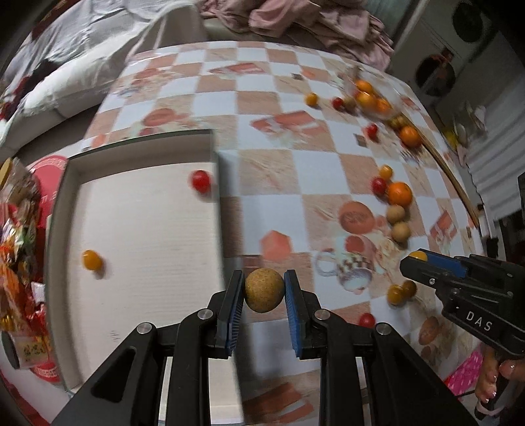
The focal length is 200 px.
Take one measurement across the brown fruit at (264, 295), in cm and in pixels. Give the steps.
Physical span ≈ 2.7 cm
Opposite edges: (264, 267), (264, 313)
Span in pixels = 313 - 267 = 46 px
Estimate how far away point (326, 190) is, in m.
0.23
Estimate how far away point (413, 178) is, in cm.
26.3
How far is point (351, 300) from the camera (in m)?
0.19
